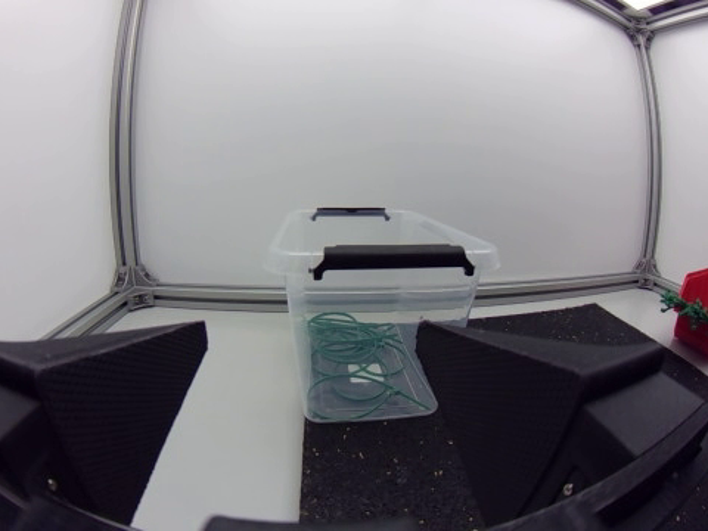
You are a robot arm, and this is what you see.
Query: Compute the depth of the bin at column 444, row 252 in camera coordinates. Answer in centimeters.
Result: about 23.8 cm
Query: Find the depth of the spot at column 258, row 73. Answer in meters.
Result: about 0.523 m
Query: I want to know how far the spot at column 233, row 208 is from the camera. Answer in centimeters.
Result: about 58.6 cm
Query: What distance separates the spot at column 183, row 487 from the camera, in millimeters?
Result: about 207 mm
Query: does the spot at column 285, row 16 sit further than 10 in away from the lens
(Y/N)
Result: Y
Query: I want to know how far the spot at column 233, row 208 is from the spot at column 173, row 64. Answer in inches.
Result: about 12.8 in
